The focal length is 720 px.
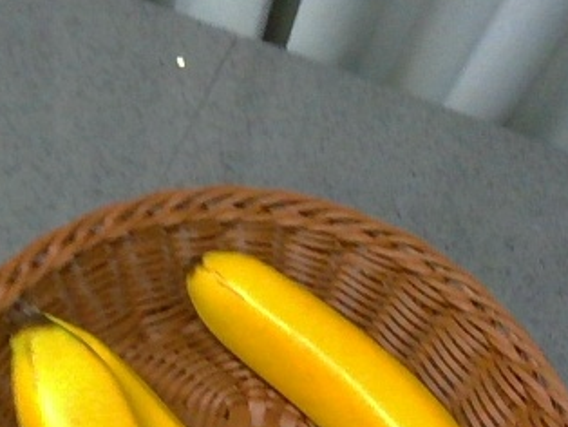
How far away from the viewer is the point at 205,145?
429 mm

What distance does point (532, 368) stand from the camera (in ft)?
0.97

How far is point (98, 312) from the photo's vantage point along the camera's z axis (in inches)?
11.73

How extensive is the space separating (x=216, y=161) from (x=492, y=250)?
6.68 inches

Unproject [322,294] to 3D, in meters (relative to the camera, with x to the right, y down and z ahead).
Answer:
(0.017, 0.037, 0.332)

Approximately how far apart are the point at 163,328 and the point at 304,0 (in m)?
0.27

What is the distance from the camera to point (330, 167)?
446 mm

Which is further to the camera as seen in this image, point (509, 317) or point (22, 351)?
point (509, 317)

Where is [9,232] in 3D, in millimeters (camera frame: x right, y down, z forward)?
(-137, 9, 349)

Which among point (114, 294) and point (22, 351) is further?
point (114, 294)

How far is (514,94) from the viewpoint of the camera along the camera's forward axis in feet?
1.73

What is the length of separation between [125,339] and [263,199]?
8.6 cm

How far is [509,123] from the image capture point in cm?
55.6

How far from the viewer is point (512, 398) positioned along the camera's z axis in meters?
0.30

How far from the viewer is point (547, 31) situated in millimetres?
488

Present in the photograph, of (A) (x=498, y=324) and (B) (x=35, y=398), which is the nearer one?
(B) (x=35, y=398)

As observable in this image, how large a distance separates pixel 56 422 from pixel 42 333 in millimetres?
31

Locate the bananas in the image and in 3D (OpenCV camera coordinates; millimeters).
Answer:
(342,391), at (23, 72, 288)
